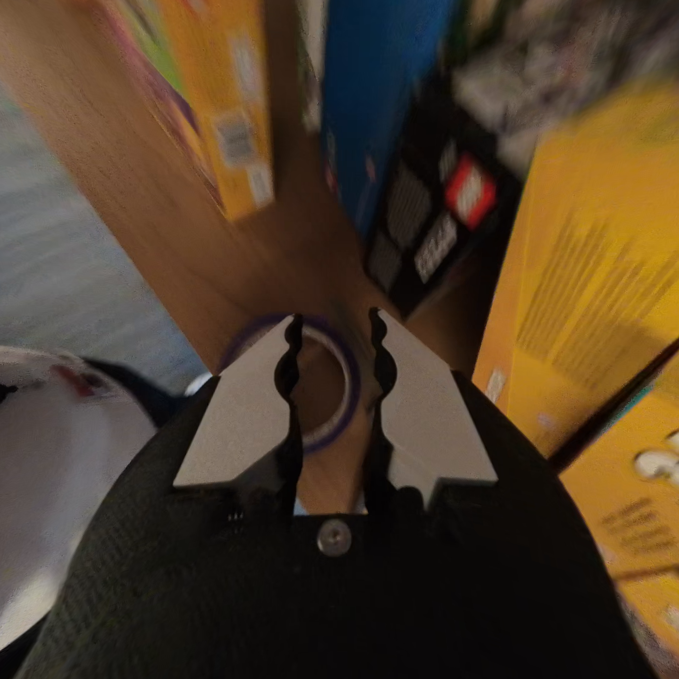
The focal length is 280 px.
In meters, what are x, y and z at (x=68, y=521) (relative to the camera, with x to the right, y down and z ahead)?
(-0.245, 0.165, 0.258)

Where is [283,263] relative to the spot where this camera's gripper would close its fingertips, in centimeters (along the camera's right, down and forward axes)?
(-4.5, -5.1, 8.6)

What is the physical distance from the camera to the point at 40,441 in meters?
0.27

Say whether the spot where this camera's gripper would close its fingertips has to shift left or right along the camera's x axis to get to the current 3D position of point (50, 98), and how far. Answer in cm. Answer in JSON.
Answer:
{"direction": "left", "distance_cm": 24.1}

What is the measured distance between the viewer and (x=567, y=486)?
143mm

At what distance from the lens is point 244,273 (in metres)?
0.23

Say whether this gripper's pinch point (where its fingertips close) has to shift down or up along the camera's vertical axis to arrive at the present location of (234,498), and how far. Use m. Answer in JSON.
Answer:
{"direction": "down", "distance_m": 0.048}

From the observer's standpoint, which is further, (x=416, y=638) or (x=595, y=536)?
(x=595, y=536)

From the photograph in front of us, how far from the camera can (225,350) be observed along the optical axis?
0.22m

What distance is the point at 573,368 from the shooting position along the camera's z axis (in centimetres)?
12.4

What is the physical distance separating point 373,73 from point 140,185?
0.20 meters

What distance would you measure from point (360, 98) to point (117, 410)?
410 millimetres

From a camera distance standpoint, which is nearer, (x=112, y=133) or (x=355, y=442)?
(x=355, y=442)

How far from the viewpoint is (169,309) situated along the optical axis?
218mm

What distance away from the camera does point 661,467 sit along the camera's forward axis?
0.10m

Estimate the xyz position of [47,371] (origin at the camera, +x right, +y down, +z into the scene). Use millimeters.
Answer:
(-308, 33, 300)

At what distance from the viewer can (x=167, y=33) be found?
0.395 ft

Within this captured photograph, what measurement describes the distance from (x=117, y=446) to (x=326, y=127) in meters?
0.39

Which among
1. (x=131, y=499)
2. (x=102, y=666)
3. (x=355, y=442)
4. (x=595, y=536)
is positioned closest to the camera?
(x=102, y=666)

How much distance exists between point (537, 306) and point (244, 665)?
0.14m

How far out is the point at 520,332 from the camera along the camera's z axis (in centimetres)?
13.8

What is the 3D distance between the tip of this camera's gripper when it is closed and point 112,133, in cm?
26.3

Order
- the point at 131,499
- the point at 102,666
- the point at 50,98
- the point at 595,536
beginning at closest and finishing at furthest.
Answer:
1. the point at 102,666
2. the point at 131,499
3. the point at 595,536
4. the point at 50,98

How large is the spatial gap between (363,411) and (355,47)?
220 millimetres

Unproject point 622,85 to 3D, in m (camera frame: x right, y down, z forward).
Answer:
(0.101, -0.091, 0.101)

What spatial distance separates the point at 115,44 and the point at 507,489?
0.43m

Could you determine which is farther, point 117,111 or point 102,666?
point 117,111
